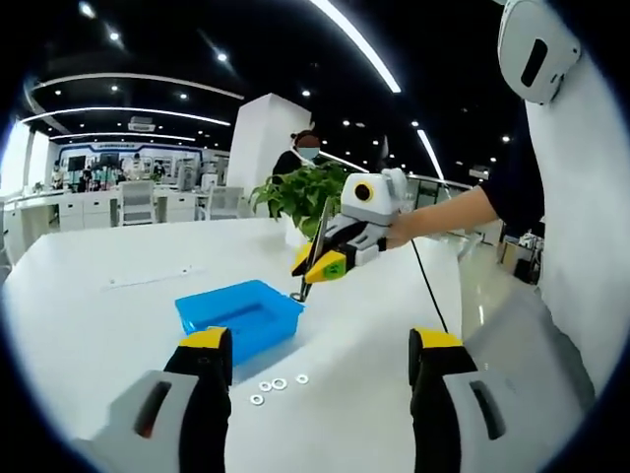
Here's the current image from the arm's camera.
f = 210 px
Of the potted plant at x=300, y=192 and point x=197, y=317, the shallower in depth is point x=197, y=317.
Between point x=152, y=287 and point x=248, y=175, the one more in the foreground is point x=152, y=287.
Comparing how far point x=248, y=303 and point x=278, y=104 are from the camera, the farther is point x=278, y=104.
Between point x=271, y=307 and point x=241, y=114, the greater distance from the camera belongs to point x=241, y=114.
